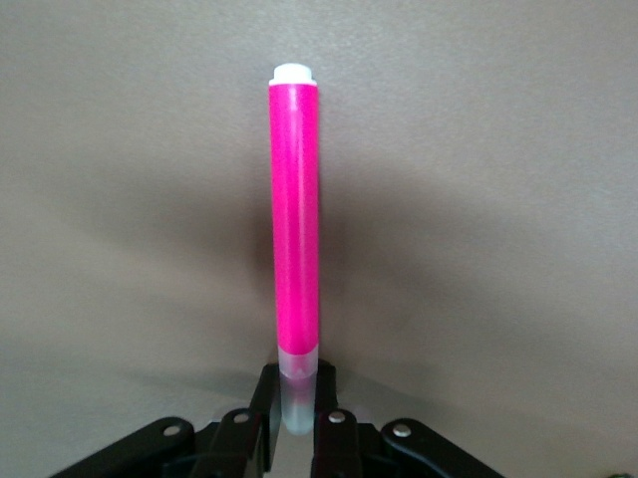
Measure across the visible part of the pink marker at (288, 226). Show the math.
True span: about 1.4 cm
Edges: (273, 226), (317, 226)
Span in the image = 317 - 273 = 44 px
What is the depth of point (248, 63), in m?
0.123
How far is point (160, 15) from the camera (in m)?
0.117
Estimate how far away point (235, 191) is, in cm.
13.4
